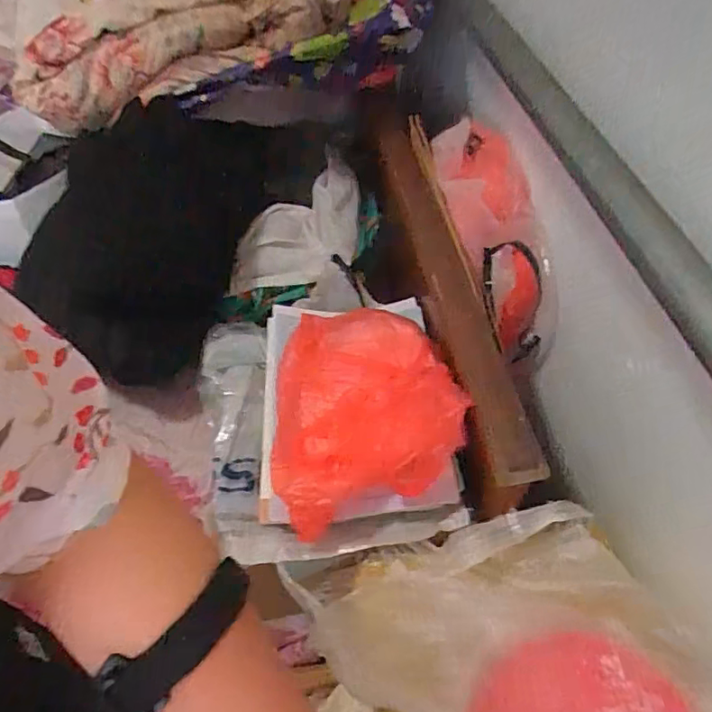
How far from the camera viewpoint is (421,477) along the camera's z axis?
581 millimetres

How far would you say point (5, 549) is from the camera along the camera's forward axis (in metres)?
0.234

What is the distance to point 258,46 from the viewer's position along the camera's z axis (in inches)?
33.60

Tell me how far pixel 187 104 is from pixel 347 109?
300 millimetres

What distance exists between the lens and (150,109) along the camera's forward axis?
0.882 meters

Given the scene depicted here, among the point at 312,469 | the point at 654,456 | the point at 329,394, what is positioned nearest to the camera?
the point at 312,469

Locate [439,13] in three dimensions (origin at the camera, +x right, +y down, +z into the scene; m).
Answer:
(0.127, -0.524, 0.837)

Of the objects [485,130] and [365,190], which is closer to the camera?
[485,130]

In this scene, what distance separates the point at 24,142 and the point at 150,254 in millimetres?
300

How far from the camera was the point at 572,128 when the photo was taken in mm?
837

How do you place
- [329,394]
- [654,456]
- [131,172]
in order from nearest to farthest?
1. [329,394]
2. [654,456]
3. [131,172]

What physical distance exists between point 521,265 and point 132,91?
645 mm

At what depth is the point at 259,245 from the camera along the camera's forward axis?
857 millimetres

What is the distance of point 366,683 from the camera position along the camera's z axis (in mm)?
482

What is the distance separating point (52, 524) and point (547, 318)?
0.680 meters

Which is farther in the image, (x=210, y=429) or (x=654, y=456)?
(x=654, y=456)

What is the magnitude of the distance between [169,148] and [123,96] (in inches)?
4.51

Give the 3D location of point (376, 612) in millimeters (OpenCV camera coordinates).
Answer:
(18, 233, 499)

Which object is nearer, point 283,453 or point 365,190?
point 283,453

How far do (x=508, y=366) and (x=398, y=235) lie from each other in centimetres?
26.4

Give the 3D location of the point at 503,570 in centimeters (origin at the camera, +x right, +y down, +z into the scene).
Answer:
(15.2, 22.1, 56.4)

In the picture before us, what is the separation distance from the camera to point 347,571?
59.2cm

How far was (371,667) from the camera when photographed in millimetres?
486
